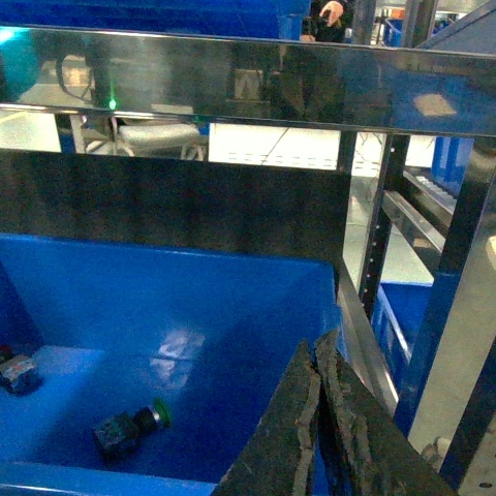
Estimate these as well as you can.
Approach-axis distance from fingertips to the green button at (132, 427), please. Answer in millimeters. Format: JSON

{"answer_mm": 209}

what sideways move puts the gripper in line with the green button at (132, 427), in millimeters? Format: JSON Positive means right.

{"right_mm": -164}

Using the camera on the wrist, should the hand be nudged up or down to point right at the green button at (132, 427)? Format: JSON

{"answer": "down"}

